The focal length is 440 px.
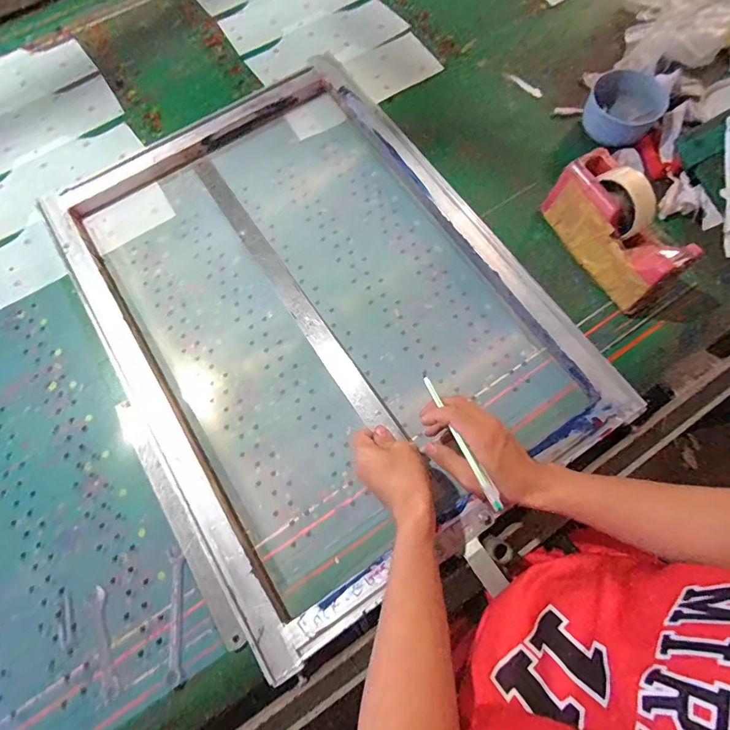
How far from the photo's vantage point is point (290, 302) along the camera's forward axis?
630 millimetres

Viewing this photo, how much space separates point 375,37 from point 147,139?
45.3 cm

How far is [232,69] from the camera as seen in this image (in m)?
0.77

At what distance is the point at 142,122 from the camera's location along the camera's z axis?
74.7 centimetres

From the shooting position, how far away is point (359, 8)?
817 millimetres

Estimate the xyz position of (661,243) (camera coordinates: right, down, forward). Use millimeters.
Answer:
(380, -156, 569)

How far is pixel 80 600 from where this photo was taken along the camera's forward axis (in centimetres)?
51.3

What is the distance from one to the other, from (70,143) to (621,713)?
0.99 meters

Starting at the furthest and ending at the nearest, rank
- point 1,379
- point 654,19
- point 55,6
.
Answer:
point 55,6, point 654,19, point 1,379

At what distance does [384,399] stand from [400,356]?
6.3cm

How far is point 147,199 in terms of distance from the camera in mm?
699

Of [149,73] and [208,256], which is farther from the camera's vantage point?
[149,73]

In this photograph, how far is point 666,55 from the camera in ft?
2.33

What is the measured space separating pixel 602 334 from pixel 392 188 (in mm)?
374

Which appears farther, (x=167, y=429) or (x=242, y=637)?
(x=167, y=429)

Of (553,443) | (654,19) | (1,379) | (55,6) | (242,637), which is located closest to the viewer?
(242,637)

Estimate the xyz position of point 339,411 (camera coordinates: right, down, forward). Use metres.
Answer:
(-0.034, 0.061, 0.588)

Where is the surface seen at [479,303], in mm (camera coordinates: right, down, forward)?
(160, -86, 623)

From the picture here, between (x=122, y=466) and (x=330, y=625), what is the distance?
32.2 cm

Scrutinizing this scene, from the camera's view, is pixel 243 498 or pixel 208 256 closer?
pixel 243 498

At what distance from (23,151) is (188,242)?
340 millimetres

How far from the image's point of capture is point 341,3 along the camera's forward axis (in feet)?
2.74

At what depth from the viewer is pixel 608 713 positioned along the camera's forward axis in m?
0.30
